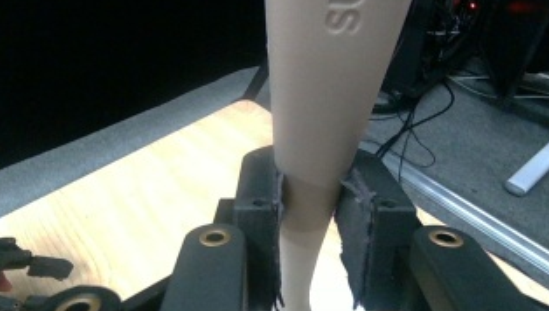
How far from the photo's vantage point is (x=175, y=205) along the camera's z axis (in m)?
0.520

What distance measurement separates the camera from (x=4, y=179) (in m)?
1.303

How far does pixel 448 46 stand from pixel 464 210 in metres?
0.880

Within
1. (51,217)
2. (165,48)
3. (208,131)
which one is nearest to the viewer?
(51,217)

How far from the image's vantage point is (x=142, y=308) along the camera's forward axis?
0.064 m

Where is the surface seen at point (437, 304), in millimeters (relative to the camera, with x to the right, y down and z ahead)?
(26, 24, 60)

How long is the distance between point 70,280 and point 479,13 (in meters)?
1.963

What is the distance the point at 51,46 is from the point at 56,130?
30.2 cm

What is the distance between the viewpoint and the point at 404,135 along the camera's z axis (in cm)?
155.1

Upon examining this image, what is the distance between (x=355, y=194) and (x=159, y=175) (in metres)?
0.517

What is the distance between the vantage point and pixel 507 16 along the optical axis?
1610 millimetres

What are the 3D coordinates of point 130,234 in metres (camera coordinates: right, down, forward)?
(-0.185, 0.102, 0.484)

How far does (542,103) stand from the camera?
5.492ft

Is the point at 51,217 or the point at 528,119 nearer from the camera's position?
the point at 51,217

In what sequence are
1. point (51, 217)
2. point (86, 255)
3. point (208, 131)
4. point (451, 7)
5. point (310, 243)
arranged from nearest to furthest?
point (310, 243) → point (86, 255) → point (51, 217) → point (208, 131) → point (451, 7)

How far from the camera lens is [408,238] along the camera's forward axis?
0.076 meters

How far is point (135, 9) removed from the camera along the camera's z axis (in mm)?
1353

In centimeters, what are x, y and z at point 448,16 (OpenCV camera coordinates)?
(74.1, -59.2, 163.0)

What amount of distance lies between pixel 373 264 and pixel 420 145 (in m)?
1.525

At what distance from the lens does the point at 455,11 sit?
5.503ft

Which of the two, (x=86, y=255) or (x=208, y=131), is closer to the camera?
(x=86, y=255)

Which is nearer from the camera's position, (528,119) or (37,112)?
(37,112)

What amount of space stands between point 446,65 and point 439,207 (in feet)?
2.741
